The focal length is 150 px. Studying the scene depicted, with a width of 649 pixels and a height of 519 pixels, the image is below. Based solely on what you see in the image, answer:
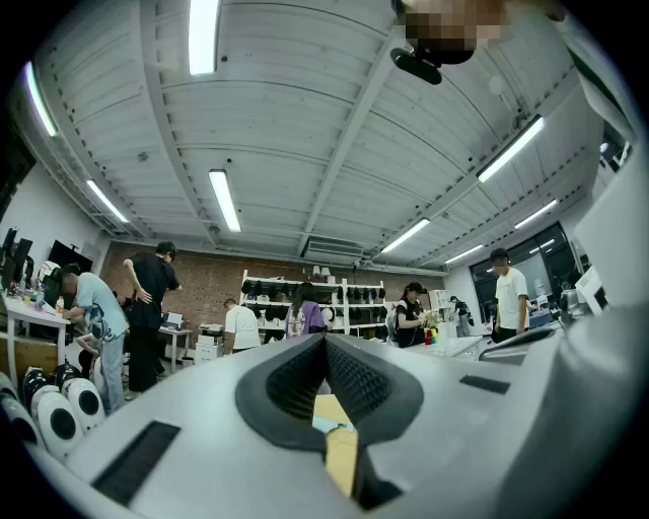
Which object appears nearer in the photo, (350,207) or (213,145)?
(213,145)

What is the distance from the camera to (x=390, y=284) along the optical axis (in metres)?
4.407

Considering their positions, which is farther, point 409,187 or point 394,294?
point 394,294

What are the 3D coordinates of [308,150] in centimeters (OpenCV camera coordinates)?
(-16.5, -130.5, 159.3)

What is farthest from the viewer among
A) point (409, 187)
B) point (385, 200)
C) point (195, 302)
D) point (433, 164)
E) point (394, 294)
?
point (394, 294)

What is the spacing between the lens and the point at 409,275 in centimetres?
478.1

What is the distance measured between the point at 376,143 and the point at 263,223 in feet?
7.798

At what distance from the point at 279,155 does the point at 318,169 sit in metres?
0.537

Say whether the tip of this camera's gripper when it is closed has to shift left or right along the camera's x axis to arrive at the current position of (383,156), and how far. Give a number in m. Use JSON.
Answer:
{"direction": "right", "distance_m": 0.762}

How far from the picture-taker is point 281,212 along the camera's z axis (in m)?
2.621

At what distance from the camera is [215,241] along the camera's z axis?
10.128 ft

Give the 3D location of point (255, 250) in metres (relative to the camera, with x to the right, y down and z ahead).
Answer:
(-1.616, -0.219, 3.487)

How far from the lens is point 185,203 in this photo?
2.102 metres

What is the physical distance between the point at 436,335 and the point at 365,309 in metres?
2.155

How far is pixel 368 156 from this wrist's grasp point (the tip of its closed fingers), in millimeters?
2131

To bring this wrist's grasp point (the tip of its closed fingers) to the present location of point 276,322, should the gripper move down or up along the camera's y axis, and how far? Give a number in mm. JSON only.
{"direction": "down", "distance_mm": 1062}

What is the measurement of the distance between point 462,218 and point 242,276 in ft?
16.870

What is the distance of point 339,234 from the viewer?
3388 mm

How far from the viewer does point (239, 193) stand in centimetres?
212.6

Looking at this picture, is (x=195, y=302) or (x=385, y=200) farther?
(x=195, y=302)

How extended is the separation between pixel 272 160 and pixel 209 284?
2.908 metres

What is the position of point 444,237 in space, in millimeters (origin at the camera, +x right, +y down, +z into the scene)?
(3263, -600, 3458)

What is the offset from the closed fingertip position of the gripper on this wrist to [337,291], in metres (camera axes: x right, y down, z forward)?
(0.306, 0.632, 3.174)

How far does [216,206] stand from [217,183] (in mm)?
1081

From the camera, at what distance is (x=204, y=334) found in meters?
2.339

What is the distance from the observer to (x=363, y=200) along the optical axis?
2386 millimetres

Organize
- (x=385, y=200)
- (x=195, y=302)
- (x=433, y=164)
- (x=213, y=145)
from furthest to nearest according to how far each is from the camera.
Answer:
1. (x=195, y=302)
2. (x=385, y=200)
3. (x=433, y=164)
4. (x=213, y=145)
